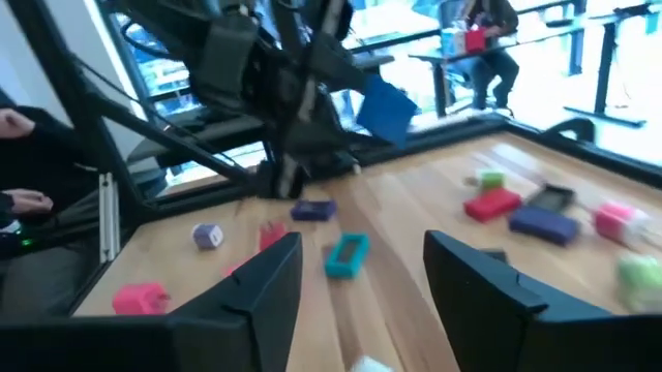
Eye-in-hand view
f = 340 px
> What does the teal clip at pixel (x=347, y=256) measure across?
4.1cm
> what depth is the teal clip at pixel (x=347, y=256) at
38.5cm
